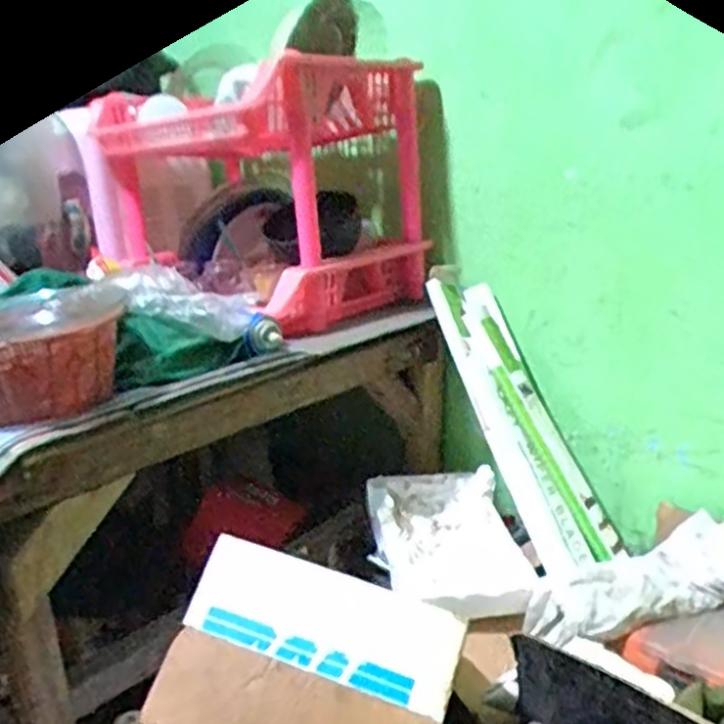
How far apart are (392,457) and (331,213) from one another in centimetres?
40.3

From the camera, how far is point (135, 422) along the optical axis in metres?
0.764

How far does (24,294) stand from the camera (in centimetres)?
85.3

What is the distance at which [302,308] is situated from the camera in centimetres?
94.8

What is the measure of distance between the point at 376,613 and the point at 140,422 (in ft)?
1.048

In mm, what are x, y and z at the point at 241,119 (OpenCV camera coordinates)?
(-139, -278, 814)

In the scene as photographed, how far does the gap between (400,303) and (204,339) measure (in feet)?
1.238

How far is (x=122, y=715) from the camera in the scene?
0.867 meters

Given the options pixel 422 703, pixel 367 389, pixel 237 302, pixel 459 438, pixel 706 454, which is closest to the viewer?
pixel 422 703

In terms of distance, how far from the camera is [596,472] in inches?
40.61

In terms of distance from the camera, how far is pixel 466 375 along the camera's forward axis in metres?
0.995

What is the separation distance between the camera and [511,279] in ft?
3.361

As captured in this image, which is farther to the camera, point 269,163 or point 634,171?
point 269,163

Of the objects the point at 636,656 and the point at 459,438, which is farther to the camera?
the point at 459,438

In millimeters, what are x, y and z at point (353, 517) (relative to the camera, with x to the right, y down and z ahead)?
(-13, 246, 1123)

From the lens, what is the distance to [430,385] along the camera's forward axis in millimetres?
1103

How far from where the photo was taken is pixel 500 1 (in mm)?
884

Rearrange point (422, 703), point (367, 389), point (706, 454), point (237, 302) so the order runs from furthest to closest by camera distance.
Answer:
point (367, 389) > point (706, 454) > point (237, 302) > point (422, 703)

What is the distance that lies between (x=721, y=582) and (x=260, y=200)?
2.652 ft

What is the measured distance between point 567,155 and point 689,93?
0.540 ft

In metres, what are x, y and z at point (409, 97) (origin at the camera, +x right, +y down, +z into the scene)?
(0.068, -0.380, 1.018)

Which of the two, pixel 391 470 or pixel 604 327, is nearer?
pixel 604 327

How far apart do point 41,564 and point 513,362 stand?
0.632 m
